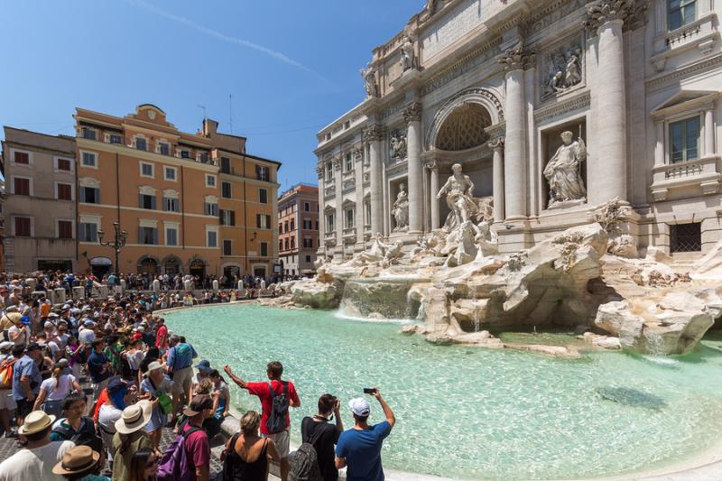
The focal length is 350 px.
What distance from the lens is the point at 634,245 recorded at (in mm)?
12664

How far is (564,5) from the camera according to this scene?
600 inches

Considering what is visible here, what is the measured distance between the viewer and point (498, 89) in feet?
58.5

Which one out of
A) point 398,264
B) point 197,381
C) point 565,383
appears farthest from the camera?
point 398,264

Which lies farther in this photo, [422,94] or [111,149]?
[111,149]

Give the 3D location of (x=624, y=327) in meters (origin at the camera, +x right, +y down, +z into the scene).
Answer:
(5.91, 1.95, 7.87)

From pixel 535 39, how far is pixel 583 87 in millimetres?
3566

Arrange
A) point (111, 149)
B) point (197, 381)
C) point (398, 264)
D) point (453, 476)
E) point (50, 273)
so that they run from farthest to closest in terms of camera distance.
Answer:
point (111, 149) → point (50, 273) → point (398, 264) → point (197, 381) → point (453, 476)

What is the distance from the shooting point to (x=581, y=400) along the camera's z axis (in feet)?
17.7

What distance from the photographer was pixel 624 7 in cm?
1320

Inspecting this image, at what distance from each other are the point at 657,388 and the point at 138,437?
7.33 meters

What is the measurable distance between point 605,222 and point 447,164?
34.0ft

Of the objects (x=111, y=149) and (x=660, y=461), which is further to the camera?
(x=111, y=149)

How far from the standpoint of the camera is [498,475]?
12.3 ft

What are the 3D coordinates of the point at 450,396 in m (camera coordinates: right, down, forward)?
(1.46, 2.54, 5.70)

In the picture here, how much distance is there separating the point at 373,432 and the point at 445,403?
124 inches

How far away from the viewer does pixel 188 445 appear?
275 cm

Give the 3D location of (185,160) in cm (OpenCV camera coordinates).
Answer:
(-1575, -721, 3142)

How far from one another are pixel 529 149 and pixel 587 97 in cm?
295

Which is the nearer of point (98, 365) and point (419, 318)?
point (98, 365)

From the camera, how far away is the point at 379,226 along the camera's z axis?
25.8m

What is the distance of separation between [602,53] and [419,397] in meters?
15.1

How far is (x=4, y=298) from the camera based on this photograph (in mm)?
10633
